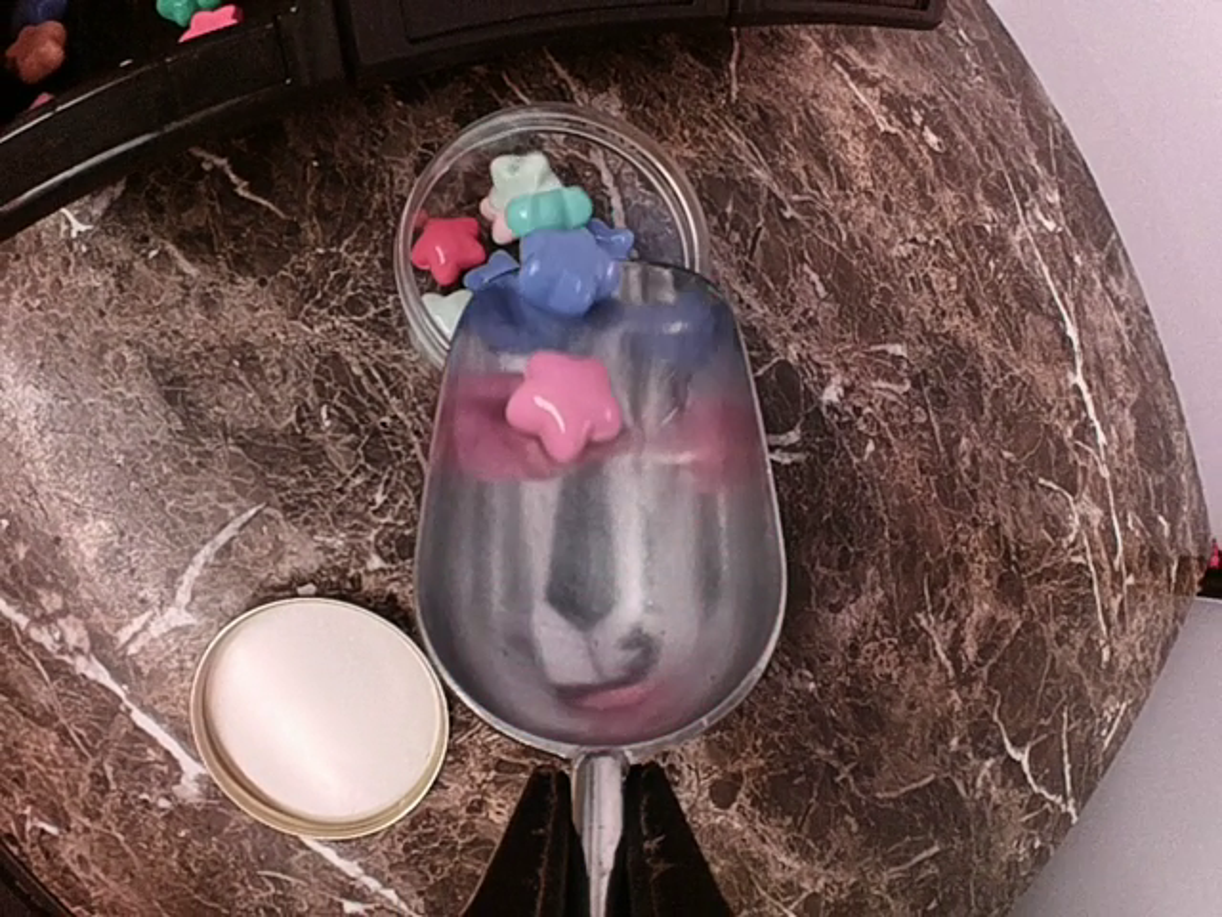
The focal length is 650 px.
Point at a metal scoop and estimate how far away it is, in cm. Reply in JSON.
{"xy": [600, 593], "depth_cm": 10.8}
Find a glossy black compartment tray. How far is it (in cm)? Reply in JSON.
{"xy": [142, 96], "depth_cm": 11.8}
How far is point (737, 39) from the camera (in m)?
0.25
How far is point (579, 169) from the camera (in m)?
0.22
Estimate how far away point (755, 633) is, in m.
0.10
